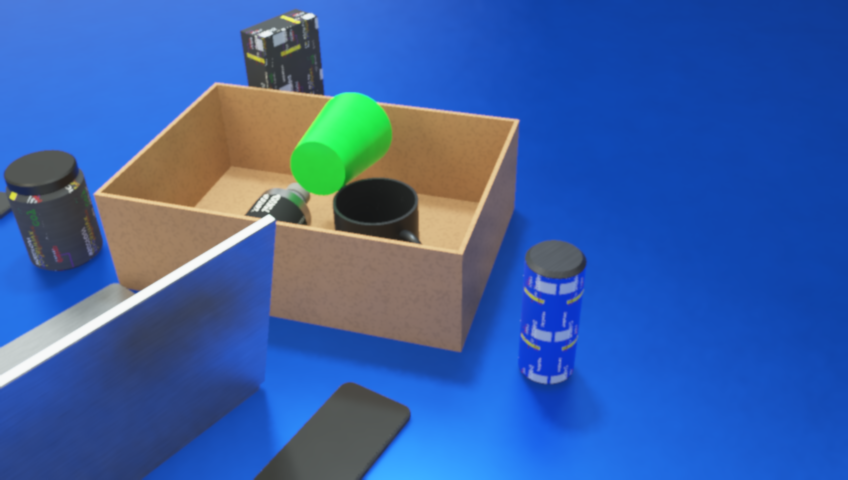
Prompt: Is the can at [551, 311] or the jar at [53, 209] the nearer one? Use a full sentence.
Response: In the depth comparison of the can at [551, 311] and the jar at [53, 209], the closer one is the can.

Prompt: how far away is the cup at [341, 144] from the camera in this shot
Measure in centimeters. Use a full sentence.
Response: Seen from the camera, the cup at [341, 144] lies at a depth of 86.8 cm.

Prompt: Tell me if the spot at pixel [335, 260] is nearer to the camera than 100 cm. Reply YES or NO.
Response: YES

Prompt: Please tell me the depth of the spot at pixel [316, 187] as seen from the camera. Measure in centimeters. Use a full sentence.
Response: The estimated depth of the spot at pixel [316, 187] from the camera is 88.3 cm.

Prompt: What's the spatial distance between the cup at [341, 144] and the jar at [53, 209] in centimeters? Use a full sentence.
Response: In the real scene, the cup at [341, 144] and the jar at [53, 209] are separated by 31.5 cm, point to point.

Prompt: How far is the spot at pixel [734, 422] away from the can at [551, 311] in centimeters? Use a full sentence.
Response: The 3D distance between the spot at pixel [734, 422] and the can at [551, 311] comes to 19.3 cm.

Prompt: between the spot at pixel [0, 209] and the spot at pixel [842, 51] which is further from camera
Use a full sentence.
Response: Of the spot at pixel [0, 209] and the spot at pixel [842, 51], the more remote from the camera is the spot at pixel [842, 51].

